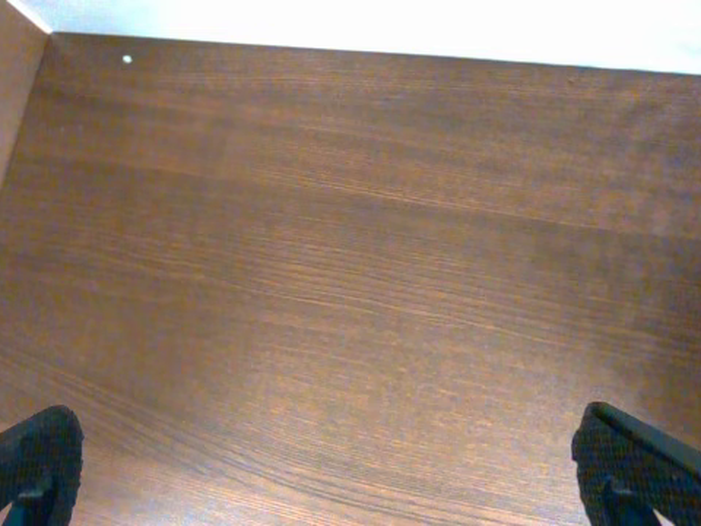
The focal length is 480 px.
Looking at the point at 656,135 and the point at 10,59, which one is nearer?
the point at 656,135

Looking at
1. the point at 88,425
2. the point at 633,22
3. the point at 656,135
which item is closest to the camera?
the point at 88,425

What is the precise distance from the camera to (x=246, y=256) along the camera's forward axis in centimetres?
45.3

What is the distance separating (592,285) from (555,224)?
0.060 meters

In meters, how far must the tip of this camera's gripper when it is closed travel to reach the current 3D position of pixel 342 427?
0.333

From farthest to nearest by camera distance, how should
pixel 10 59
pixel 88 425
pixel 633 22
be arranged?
pixel 10 59
pixel 633 22
pixel 88 425

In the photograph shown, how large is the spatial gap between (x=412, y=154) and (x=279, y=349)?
8.63 inches

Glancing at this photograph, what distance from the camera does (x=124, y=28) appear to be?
513 mm

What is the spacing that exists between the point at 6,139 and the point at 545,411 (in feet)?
2.002

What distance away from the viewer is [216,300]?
1.475 ft

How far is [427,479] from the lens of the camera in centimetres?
39.2

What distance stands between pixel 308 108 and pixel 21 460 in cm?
44.2

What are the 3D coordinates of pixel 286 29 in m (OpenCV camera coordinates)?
(-0.062, -0.228, 0.463)

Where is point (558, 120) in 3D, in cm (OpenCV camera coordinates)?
(18.9, -12.9, 43.0)

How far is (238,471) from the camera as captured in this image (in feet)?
1.367

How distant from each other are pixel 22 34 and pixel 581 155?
1.956 ft

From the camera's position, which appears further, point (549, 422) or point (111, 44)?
point (111, 44)

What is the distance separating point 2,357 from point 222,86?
35.7 centimetres

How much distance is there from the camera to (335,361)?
0.421 m

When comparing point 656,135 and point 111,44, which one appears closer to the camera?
point 656,135

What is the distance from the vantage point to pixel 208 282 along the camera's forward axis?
454mm

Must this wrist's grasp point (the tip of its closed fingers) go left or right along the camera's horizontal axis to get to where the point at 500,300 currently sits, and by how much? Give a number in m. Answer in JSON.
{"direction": "right", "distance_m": 0.131}

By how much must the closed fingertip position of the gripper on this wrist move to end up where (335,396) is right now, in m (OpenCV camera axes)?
(-0.012, 0.083, 0.321)

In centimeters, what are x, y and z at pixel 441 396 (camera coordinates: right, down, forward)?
(7.7, 11.3, 40.2)

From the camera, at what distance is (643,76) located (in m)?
0.425

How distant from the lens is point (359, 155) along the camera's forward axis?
1.489ft

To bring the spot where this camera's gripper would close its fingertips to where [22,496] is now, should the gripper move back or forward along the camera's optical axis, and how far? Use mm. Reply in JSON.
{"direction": "back", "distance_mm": 27}
